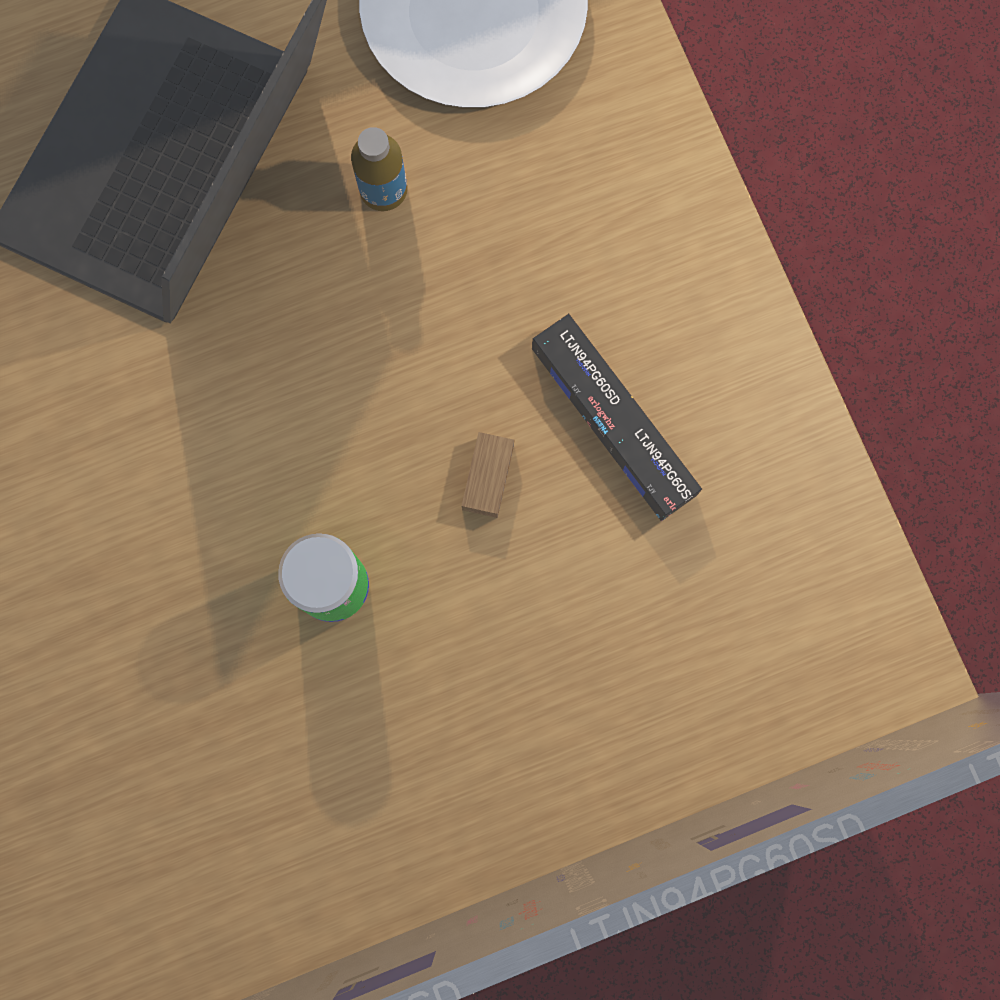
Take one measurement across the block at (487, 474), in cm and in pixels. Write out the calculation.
Physical size ≈ 8.0 cm
Edges: (479, 513), (496, 436)
Size in the image = √((496 − 479)² + (513 − 436)²) = 79 px
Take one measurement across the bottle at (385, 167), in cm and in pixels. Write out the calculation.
Physical size ≈ 4.9 cm
Edges: (355, 174), (403, 163)
Size in the image = √((403 − 355)² + (174 − 163)²) = 49 px
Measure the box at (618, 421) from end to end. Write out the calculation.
Physical size ≈ 22.5 cm
Edges: (548, 327), (681, 505)
Size in the image = √((681 − 548)² + (505 − 327)²) = 222 px
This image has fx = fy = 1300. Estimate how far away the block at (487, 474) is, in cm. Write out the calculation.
Depth = focal length × physical size ÷ size in the image = 1300 × 8.0 ÷ 79 = 131.6 cm
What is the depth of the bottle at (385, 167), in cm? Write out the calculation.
Depth = focal length × physical size ÷ size in the image = 1300 × 4.9 ÷ 49 = 130.0 cm
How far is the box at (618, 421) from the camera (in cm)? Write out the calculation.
Depth = focal length × physical size ÷ size in the image = 1300 × 22.5 ÷ 222 = 131.8 cm
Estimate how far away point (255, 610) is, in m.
1.308
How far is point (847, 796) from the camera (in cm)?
99.0
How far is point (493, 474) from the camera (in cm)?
130.6
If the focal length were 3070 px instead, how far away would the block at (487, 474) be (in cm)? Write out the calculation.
Depth = focal length × physical size ÷ size in the image = 3070 × 8.0 ÷ 79 = 310.9 cm
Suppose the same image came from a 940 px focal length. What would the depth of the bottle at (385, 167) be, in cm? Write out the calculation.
Depth = focal length × physical size ÷ size in the image = 940 × 4.9 ÷ 49 = 94.0 cm
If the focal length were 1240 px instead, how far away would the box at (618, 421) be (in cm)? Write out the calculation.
Depth = focal length × physical size ÷ size in the image = 1240 × 22.5 ÷ 222 = 125.7 cm
